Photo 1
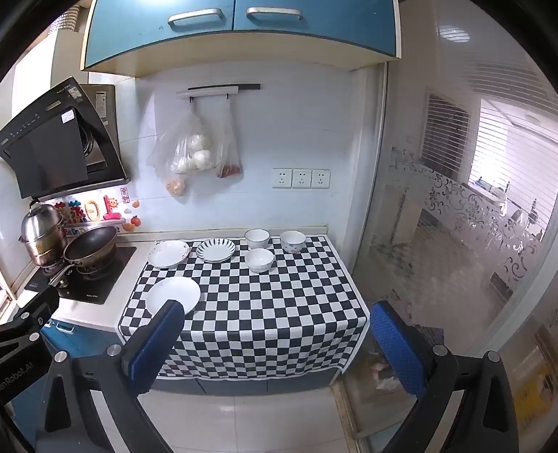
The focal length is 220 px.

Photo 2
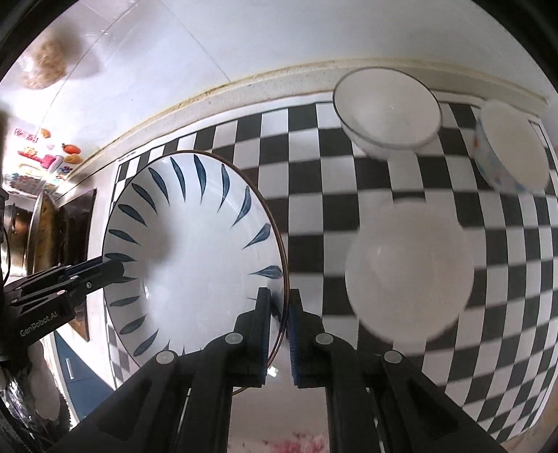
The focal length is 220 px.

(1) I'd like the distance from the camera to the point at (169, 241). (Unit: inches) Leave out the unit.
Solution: 6.4
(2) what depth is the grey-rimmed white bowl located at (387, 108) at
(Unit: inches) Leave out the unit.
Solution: 8.5
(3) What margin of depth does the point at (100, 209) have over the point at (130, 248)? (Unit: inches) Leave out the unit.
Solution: 9.0
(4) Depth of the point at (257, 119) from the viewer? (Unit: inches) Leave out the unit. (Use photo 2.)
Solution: 11.2
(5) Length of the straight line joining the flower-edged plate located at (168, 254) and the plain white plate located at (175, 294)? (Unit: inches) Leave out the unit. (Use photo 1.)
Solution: 10.8
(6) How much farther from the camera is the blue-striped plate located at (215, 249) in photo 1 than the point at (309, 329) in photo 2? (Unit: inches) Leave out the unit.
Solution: 35.2
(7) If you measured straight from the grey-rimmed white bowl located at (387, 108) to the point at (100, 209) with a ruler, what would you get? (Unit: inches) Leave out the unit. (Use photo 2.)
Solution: 22.5
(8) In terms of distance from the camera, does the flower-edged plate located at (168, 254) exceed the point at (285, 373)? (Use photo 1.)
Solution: Yes
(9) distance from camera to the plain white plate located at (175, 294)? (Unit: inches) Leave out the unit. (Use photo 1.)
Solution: 28.2
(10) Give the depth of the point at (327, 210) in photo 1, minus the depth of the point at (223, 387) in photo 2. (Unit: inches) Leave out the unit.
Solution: 40.2
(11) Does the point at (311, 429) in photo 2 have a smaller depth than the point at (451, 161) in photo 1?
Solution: Yes
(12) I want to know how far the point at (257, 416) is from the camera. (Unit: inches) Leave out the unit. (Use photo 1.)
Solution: 34.8
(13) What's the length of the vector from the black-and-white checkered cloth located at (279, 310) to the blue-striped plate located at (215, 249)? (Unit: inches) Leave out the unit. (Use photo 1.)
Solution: 17.2
